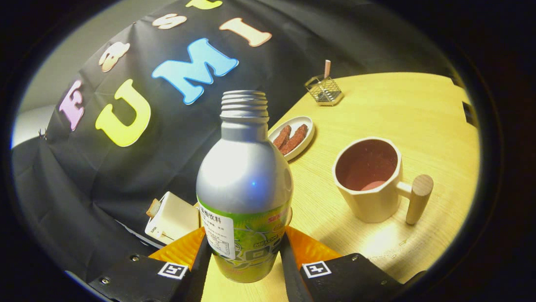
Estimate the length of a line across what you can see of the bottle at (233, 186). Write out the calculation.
True size ≈ 5.8 cm
Opposite edges: (196, 186), (292, 186)
Size in pixels = 292 − 196 = 96 px
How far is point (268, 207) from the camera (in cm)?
8.4
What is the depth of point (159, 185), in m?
0.685
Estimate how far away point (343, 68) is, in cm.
68.4
